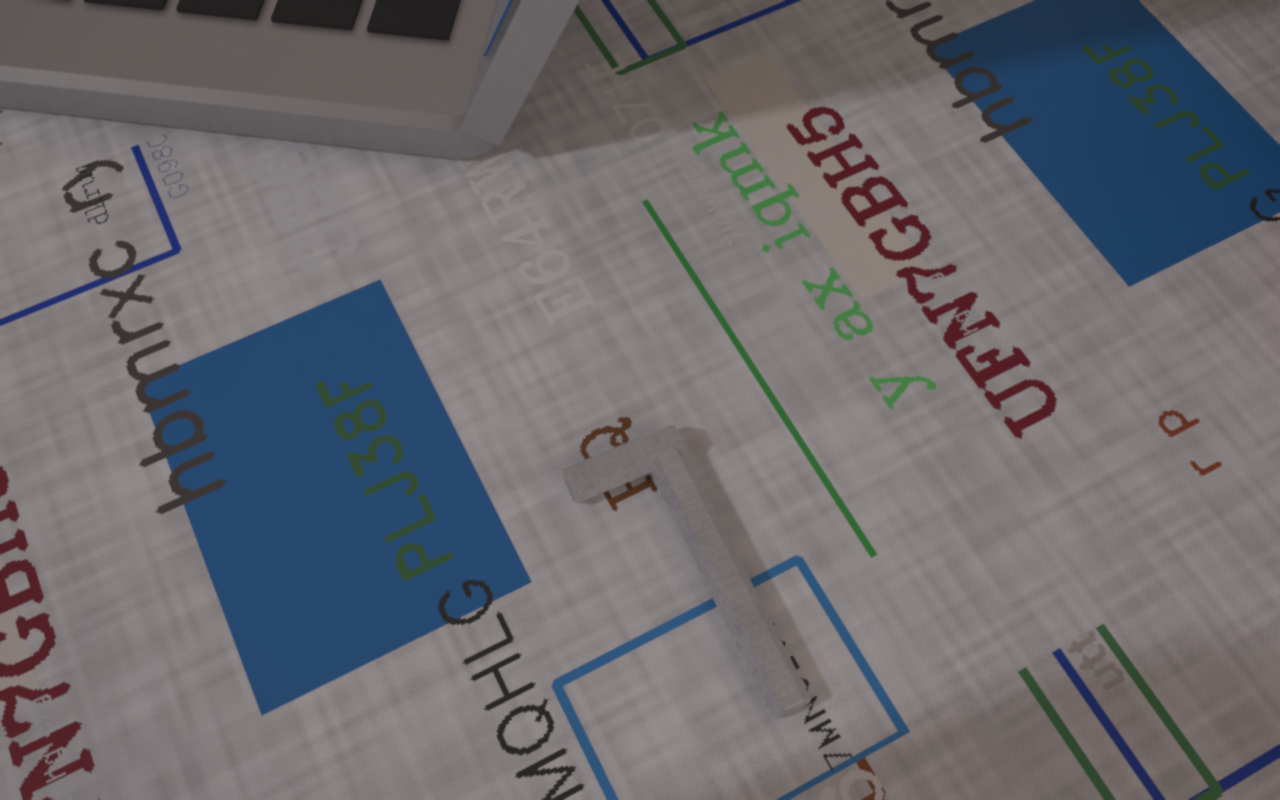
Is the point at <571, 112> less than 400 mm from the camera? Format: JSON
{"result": true}
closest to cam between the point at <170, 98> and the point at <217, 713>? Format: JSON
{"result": "point at <217, 713>"}
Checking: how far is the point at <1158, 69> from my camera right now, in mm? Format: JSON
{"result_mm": 237}
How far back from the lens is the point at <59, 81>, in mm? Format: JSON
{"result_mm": 225}
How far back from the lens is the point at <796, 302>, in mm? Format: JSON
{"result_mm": 213}
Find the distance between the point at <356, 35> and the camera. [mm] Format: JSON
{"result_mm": 228}
